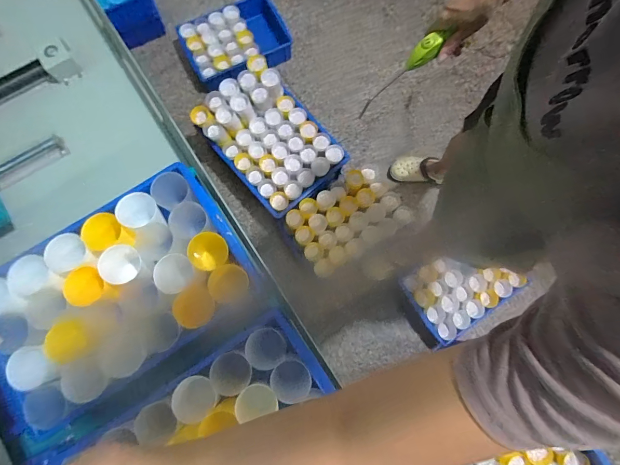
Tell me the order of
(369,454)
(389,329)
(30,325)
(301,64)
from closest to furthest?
(369,454) → (30,325) → (389,329) → (301,64)

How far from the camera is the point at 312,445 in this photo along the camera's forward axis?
0.256m

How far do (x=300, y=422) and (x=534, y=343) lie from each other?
184 millimetres

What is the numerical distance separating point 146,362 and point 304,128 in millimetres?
894

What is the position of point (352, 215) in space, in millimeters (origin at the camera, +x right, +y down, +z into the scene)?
(143, -57, 1140)

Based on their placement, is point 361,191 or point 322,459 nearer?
point 322,459

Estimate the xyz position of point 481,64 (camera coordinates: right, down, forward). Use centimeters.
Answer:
(69.0, -67.8, 136.1)

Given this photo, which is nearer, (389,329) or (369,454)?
(369,454)

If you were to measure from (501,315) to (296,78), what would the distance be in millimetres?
1214

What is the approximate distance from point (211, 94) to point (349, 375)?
1.081 meters

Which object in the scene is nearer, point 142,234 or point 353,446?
point 353,446

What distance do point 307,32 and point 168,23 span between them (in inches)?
22.54

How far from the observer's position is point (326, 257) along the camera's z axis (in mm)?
1084

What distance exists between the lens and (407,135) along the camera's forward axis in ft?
4.490

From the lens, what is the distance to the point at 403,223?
1.108 meters

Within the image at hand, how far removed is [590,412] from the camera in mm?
161

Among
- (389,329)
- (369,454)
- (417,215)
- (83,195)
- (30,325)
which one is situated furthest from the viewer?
(389,329)

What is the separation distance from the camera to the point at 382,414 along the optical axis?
23.9 cm

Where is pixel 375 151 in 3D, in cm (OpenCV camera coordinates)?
(26.3, -32.6, 136.1)

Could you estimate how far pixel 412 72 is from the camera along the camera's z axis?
1395 millimetres

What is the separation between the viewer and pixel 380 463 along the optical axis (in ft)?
0.740

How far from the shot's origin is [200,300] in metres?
0.545

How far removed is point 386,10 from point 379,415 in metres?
1.620
